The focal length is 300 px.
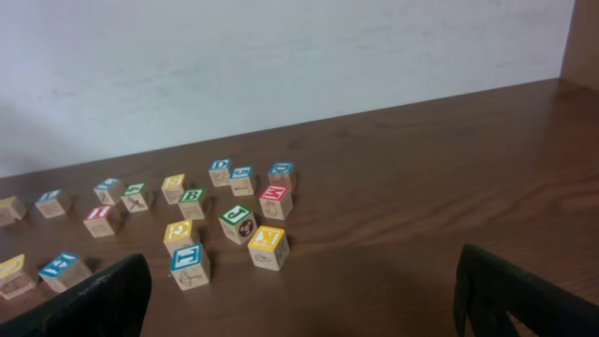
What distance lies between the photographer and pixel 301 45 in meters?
0.55

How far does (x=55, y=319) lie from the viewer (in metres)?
0.06

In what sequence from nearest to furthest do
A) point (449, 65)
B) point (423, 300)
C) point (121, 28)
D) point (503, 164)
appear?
point (423, 300) < point (503, 164) < point (121, 28) < point (449, 65)

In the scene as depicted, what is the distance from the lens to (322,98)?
0.60 m

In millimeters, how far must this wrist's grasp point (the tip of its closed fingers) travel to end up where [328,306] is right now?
195

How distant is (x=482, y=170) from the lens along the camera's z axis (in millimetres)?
394

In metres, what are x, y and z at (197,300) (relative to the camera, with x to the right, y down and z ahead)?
(-0.097, 0.130, 0.294)

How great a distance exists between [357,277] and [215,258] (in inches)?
6.14

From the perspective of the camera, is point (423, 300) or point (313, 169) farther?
point (313, 169)

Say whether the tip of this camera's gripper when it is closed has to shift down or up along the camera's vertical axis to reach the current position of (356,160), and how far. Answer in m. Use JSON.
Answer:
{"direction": "up", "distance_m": 0.045}

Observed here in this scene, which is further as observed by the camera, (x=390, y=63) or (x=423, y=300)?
(x=390, y=63)

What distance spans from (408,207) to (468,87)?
38.9cm

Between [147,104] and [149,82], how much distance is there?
0.04m

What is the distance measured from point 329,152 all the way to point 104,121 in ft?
1.47

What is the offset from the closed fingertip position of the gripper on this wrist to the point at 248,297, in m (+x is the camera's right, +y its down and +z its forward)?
(-0.045, 0.089, 0.193)

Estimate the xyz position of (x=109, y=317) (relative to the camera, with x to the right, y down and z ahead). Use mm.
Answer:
(-46, 37, 74)

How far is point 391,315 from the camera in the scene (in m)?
0.25

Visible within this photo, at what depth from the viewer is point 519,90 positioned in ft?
1.93

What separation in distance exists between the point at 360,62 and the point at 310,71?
0.10 m

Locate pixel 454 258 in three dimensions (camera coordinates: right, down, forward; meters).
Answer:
(0.150, 0.087, 0.286)

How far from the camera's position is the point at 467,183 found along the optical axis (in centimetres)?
37.8

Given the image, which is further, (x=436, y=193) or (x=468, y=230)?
(x=436, y=193)

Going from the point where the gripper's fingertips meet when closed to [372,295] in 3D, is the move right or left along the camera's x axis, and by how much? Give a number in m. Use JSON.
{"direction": "right", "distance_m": 0.067}

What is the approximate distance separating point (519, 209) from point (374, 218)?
0.506 feet

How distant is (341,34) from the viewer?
1.776ft

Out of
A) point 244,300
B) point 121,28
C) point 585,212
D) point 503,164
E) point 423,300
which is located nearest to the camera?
point 423,300

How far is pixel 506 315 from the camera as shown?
3.05 inches
